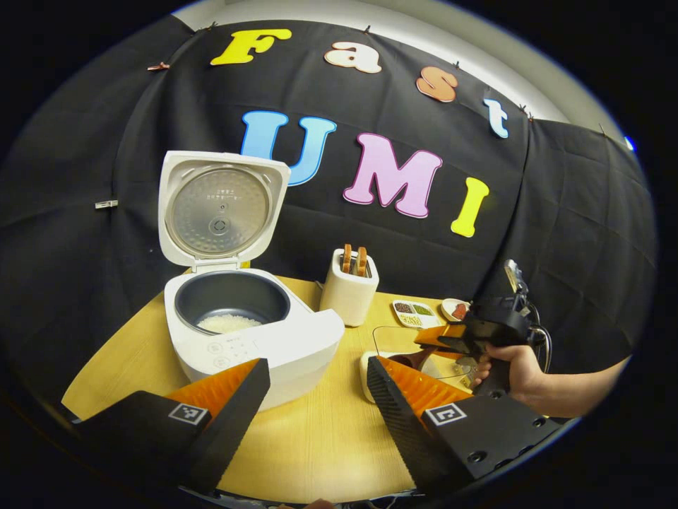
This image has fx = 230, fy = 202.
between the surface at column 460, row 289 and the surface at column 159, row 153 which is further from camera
the surface at column 460, row 289

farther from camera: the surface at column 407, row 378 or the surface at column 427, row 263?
the surface at column 427, row 263

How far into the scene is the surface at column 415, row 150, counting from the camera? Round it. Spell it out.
seventy-three centimetres

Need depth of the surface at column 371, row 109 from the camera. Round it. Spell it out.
sixty-six centimetres

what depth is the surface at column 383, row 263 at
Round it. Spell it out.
eighty-six centimetres

